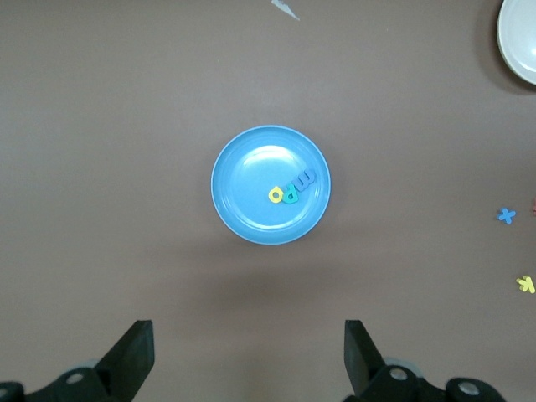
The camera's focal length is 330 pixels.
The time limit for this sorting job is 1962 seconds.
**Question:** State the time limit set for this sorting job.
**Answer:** 1962 seconds

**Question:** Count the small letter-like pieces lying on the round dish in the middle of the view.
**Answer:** Three pieces

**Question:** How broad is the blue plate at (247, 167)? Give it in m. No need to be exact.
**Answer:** 0.20

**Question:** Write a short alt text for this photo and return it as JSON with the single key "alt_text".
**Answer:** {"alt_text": "Overhead view of a tabletop with colorful letter-like pieces on and around a blue plate, and black gripper fingers at the bottom edge."}

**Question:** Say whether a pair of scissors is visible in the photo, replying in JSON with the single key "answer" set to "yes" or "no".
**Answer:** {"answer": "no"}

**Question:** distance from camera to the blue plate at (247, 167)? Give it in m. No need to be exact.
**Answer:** 0.55

